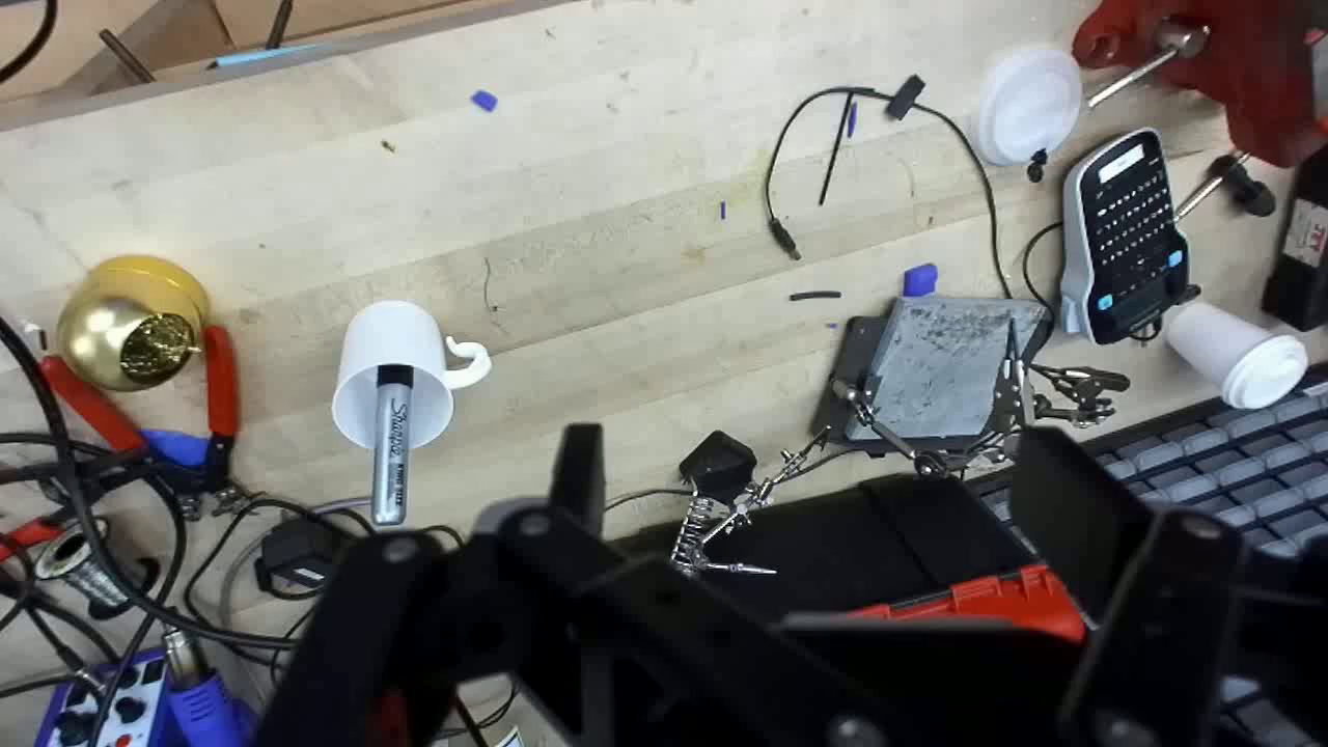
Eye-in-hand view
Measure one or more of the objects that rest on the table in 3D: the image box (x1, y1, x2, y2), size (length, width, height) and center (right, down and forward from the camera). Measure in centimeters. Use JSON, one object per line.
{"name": "white cup", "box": [332, 301, 492, 448], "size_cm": [9.3, 7.4, 8.3], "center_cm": [-17.3, -0.5, 52.1]}

